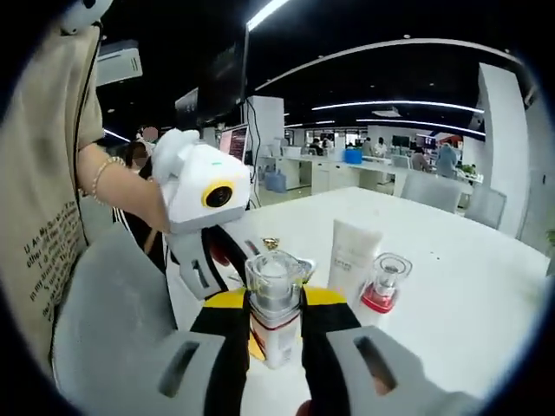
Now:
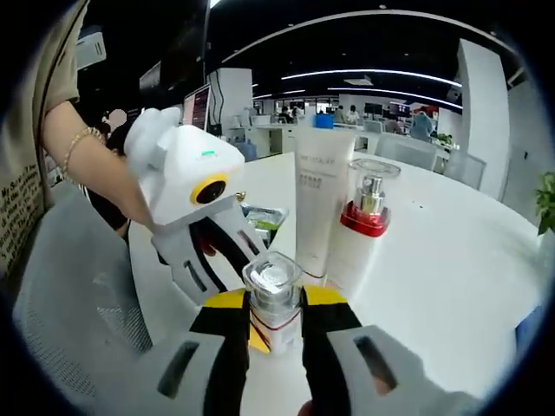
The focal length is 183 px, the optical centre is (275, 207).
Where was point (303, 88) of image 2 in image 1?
[332, 119]
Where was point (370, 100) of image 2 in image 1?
[398, 132]
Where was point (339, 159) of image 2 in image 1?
[366, 252]
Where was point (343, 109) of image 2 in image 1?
[371, 141]
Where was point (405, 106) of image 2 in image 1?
[431, 138]
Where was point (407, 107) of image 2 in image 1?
[433, 138]
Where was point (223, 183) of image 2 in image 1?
moved
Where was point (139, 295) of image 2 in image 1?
[180, 327]
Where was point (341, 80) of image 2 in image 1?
[369, 111]
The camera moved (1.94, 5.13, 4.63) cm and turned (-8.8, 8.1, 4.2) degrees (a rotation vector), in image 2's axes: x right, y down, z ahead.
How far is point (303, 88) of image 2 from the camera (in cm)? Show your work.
Same point in image 1: (332, 119)
Lens distortion: too large to triangulate
Depth ≈ 476.4 cm
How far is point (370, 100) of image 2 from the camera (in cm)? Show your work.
Same point in image 1: (398, 132)
Lens distortion: too large to triangulate
Depth ≈ 411.4 cm
